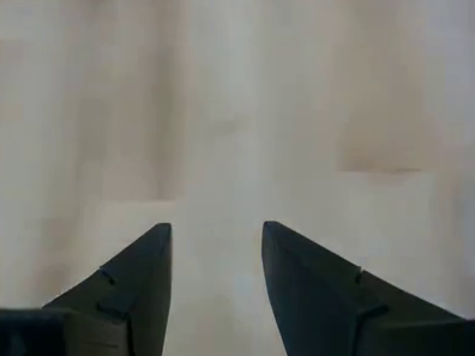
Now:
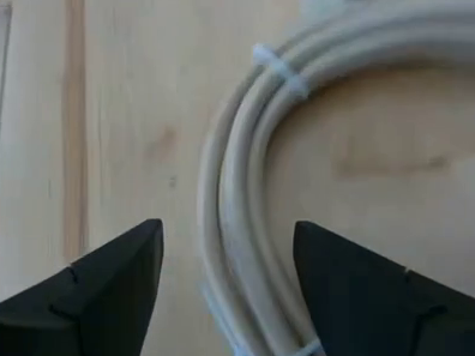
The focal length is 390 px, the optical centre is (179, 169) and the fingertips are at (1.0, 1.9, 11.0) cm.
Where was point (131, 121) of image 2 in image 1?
[208, 104]
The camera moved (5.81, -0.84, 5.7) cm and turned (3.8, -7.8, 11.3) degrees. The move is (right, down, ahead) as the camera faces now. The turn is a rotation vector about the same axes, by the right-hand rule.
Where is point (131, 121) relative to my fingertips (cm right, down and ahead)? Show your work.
Same point in image 1: (208, 104)
Lens distortion: small
Corrected for the turn = (208, 104) rotated by (-3.8, 7.8, -11.3) degrees = (250, 120)
Shift in x = 250 - 131 = 119 px
Pixels from centre = 250 - 179 = 71 px
Depth = (focal length × move right - pixels from centre × move ahead) / shift = (390 × 5.81 - 71 × 5.7) / 119 = (2265.9 - 404.7) / 119 = 1861.2 / 119 = 15.6 cm
Right of the camera = (x - centre x) × depth / focal length = (131 - 179) × 15.6 / 390 = -1.9 cm
Down from the camera = (y - centre y) × depth / focal length = (121 - 169) × 15.6 / 390 = -1.9 cm
From the fingertips = (right, down, depth) - fingertips = (-1.9, -1.9, 15.6) - (1.0, 1.9, 11.0) = (-2.9, -3.8, 4.6) cm
Between the fingers? no
